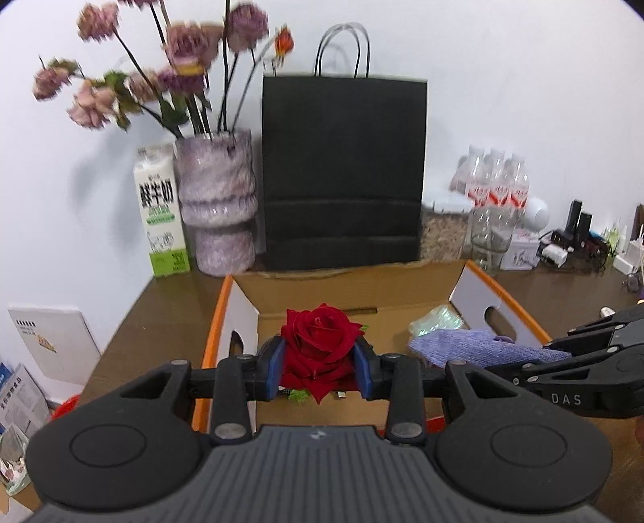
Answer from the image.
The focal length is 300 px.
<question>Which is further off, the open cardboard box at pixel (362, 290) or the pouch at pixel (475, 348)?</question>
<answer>The open cardboard box</answer>
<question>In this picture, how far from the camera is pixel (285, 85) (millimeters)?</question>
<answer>382mm</answer>
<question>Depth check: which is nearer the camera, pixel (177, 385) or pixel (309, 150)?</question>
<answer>Pixel (177, 385)</answer>
